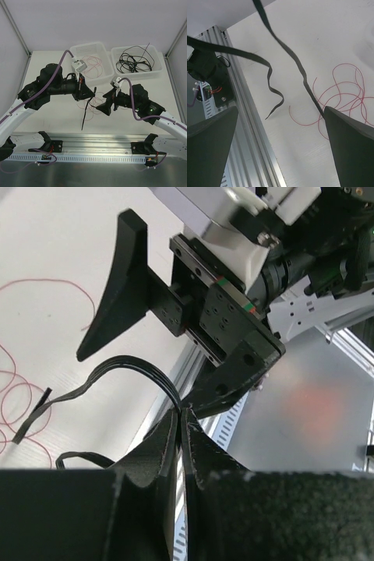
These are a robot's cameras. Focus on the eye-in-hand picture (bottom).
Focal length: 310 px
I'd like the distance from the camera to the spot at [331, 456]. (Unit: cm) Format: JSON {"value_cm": 71.6}
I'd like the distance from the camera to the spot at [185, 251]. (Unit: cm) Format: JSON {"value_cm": 20.4}
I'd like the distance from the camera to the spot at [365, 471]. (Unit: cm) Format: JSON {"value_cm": 76.0}
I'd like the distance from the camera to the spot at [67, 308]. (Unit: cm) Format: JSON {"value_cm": 51.4}
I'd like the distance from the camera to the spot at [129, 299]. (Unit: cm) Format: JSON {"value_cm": 24.7}
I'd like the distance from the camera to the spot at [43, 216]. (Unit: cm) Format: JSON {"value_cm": 54.1}
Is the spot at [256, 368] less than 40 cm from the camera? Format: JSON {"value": true}
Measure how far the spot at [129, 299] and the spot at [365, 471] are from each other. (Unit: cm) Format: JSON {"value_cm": 77.4}
